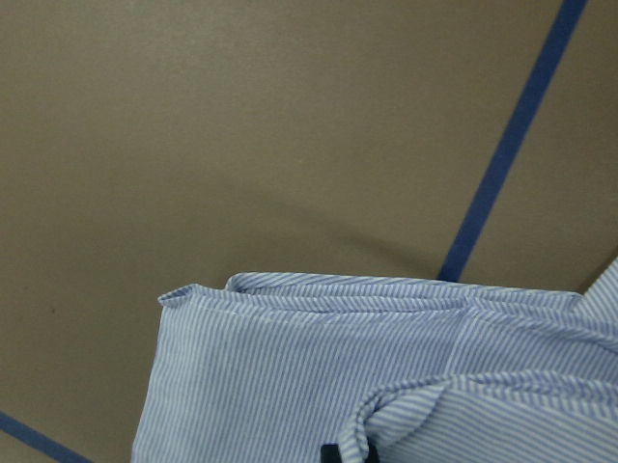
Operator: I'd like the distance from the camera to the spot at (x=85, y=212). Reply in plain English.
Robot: Depth: 0.243 m.
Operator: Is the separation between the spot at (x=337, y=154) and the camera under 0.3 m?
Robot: yes
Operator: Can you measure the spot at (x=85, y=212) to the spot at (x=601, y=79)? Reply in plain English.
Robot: Estimated: 0.269 m.
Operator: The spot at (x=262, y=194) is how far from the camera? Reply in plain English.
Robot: Roughly 0.228 m from the viewpoint.
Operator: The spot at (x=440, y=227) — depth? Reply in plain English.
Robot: Approximately 0.213 m.
